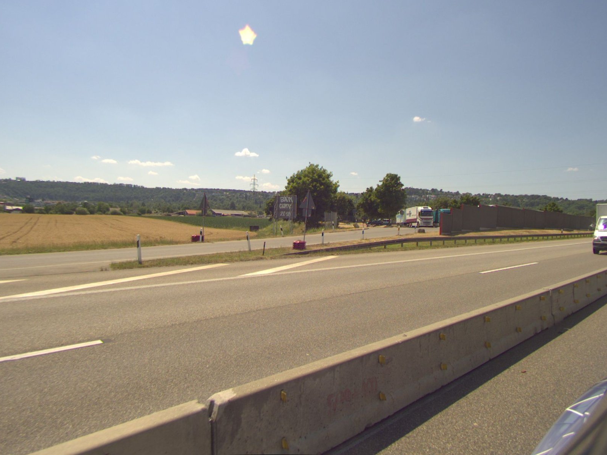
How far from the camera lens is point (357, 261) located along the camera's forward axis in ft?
52.1

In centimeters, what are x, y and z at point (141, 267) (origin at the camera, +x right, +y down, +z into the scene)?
(-554, 133, 1253)

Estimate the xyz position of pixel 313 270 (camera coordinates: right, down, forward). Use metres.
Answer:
(0.31, 1.36, 12.51)

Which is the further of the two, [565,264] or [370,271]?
[565,264]

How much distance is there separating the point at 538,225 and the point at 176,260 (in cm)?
7190

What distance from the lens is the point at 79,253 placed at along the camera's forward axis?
17.2 meters

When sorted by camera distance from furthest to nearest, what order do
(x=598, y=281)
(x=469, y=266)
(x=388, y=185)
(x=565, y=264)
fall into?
1. (x=388, y=185)
2. (x=565, y=264)
3. (x=469, y=266)
4. (x=598, y=281)

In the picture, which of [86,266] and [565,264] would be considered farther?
[565,264]

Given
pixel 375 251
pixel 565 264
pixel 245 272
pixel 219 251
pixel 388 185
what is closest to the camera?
pixel 245 272

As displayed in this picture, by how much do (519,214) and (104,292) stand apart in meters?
66.7

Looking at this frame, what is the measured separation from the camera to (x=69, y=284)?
880 centimetres

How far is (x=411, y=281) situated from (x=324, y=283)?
8.34 ft

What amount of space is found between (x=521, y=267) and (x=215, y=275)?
36.4ft

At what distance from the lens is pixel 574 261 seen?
1724 centimetres

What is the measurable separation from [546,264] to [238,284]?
12.6 m

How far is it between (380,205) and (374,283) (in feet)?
194

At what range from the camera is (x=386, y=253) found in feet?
66.7

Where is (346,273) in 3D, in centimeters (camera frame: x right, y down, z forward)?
(136, 138, 1202)

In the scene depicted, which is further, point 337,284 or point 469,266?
point 469,266

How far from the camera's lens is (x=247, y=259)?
51.5 ft

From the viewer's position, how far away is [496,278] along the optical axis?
11106 mm

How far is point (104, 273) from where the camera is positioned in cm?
1096

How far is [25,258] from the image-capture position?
1496cm
